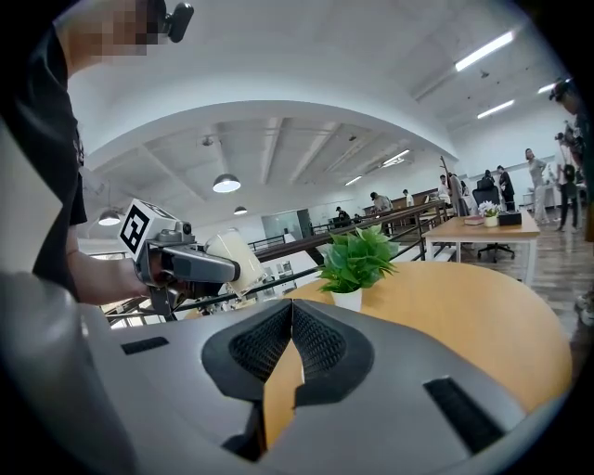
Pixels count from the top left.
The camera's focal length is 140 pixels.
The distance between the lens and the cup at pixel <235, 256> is 6.4 in.
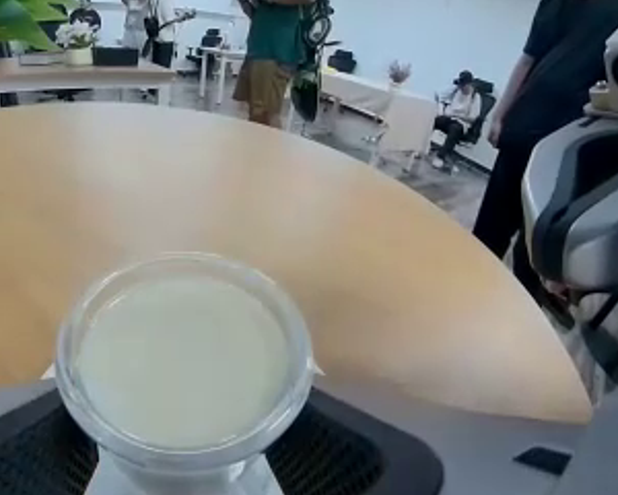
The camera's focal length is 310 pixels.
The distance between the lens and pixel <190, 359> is 2.5 in.
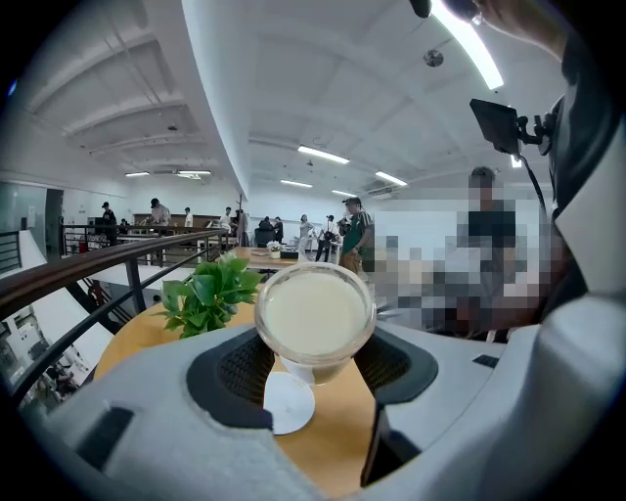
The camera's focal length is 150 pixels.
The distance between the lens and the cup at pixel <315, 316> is 2.6 in.
